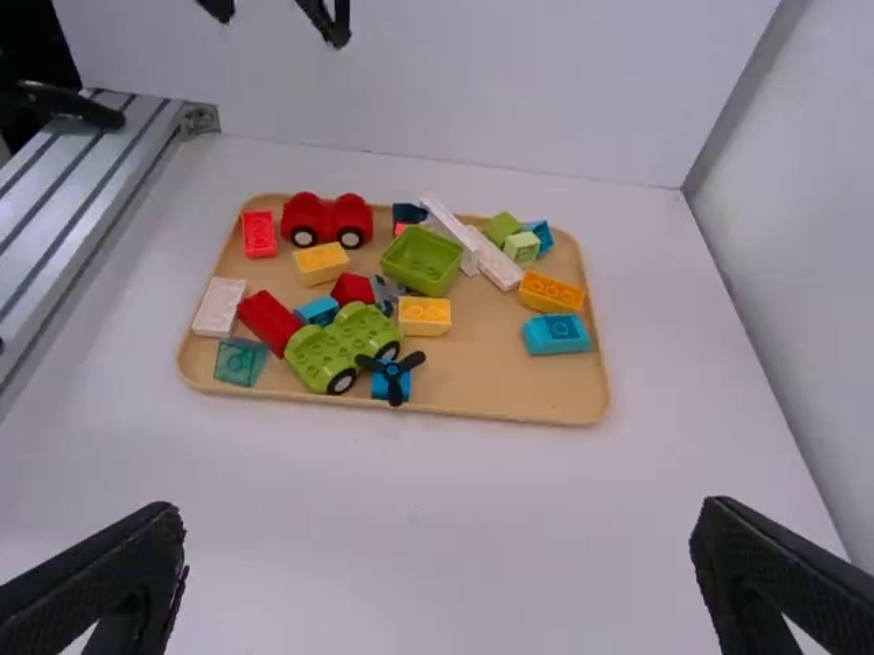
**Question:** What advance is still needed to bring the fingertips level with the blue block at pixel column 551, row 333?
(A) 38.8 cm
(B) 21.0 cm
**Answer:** (A)

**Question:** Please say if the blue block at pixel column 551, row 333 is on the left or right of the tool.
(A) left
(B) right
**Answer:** (B)

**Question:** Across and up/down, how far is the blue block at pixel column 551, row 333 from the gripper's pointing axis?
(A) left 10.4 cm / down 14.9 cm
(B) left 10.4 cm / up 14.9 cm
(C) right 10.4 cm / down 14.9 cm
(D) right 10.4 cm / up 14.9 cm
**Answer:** (C)

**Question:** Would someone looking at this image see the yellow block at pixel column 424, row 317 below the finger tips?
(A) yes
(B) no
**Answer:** (B)

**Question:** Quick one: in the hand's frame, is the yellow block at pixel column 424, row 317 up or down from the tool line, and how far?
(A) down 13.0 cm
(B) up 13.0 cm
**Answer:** (A)

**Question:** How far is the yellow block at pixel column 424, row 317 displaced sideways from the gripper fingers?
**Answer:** Left 1.6 cm.

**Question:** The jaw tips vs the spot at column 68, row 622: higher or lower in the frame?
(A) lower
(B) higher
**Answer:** (B)

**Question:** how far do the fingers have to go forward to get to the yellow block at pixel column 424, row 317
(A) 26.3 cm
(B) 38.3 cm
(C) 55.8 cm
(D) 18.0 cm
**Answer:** (B)

